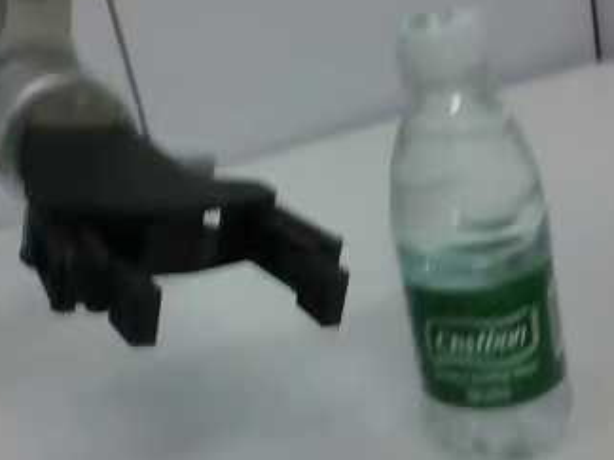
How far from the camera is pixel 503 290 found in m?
0.42

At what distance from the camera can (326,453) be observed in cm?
48.9

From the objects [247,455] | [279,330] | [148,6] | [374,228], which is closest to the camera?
[247,455]

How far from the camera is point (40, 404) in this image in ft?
1.93

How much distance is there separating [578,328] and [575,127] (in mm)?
320

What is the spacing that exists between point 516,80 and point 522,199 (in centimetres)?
56.9

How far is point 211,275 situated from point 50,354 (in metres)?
0.12

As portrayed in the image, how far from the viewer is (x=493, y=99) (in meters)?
0.42

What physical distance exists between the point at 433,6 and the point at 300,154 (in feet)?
0.52

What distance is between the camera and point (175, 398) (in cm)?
56.4

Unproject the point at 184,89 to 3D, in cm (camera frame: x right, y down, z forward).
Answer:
(-9.3, -10.7, 87.4)

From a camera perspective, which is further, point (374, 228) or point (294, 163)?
point (294, 163)

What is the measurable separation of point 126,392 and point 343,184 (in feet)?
0.95

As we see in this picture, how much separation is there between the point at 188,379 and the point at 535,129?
0.39 meters

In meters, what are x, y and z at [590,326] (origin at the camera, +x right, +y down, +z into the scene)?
(0.136, 0.047, 0.552)

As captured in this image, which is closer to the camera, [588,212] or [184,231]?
[184,231]

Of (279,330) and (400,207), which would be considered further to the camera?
(279,330)

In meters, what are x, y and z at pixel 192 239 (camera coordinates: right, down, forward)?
(-0.041, 0.003, 0.411)

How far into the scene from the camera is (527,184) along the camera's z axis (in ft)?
1.38

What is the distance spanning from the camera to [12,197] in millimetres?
856

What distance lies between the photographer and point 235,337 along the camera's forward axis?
2.023 feet

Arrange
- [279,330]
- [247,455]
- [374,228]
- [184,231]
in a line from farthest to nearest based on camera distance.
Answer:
[374,228] → [279,330] → [247,455] → [184,231]

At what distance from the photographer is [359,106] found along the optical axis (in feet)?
3.04
